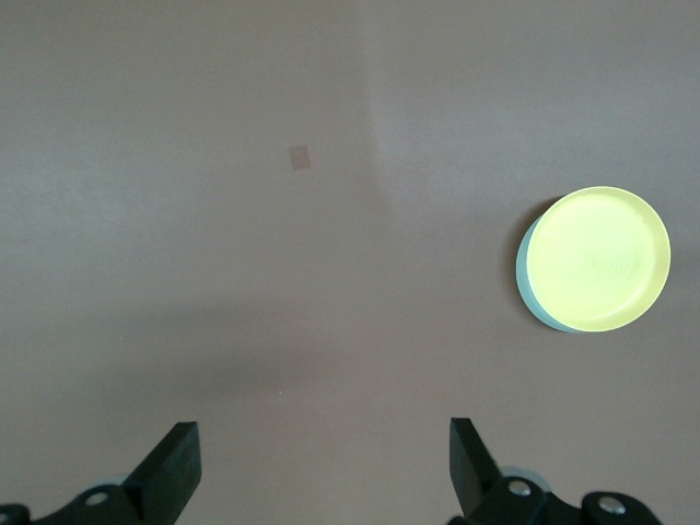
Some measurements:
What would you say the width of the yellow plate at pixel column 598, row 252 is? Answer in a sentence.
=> The width of the yellow plate at pixel column 598, row 252 is 17.9 cm.
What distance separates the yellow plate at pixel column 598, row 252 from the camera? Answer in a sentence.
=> The yellow plate at pixel column 598, row 252 is at a depth of 55.7 cm.
